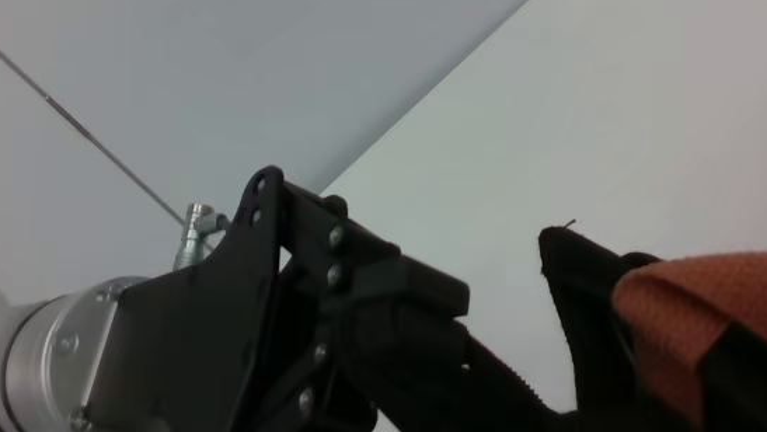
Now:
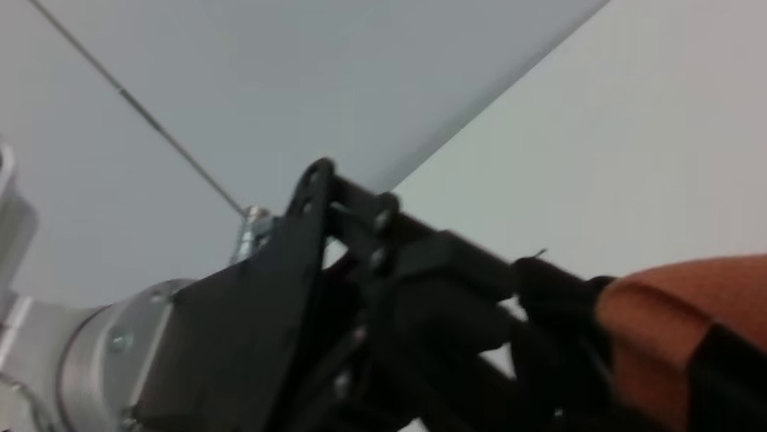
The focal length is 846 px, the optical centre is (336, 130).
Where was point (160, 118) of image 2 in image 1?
[88, 124]
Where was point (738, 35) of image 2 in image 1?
[644, 31]
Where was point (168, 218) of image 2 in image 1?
[100, 224]
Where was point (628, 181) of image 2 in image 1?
[544, 172]
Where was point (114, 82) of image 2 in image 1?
[39, 89]
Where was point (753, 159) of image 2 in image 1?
[657, 147]
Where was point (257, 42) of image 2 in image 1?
[184, 47]
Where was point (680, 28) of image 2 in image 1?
[592, 25]
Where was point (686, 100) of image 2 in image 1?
[597, 93]
